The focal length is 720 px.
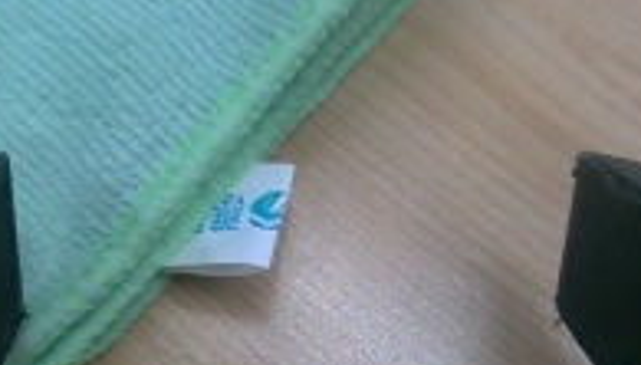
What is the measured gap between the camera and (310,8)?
0.112 meters

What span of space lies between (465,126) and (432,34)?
21mm

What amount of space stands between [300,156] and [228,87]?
3.6 cm

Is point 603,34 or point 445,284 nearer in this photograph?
point 445,284

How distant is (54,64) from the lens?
0.097m

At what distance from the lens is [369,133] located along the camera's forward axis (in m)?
0.132

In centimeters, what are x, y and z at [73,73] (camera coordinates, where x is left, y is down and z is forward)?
(3.5, -1.5, 9.6)

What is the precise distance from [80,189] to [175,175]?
13 mm

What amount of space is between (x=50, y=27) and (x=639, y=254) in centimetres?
8.1

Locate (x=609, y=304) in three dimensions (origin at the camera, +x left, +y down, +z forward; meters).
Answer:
(-0.032, 0.014, 0.087)

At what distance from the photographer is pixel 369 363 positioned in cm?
11.4

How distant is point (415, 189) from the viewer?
0.127m

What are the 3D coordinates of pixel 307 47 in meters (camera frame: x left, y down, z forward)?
(0.002, -0.020, 0.105)

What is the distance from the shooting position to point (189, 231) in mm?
93

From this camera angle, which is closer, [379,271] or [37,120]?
[37,120]

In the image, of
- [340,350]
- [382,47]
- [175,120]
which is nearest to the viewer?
[175,120]

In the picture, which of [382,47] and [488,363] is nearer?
[488,363]

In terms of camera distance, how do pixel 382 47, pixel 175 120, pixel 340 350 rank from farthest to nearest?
pixel 382 47
pixel 340 350
pixel 175 120

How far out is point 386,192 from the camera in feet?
0.416

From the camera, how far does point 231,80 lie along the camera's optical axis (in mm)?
95

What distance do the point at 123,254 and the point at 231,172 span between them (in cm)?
1.8

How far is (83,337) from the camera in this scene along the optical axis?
0.296 ft
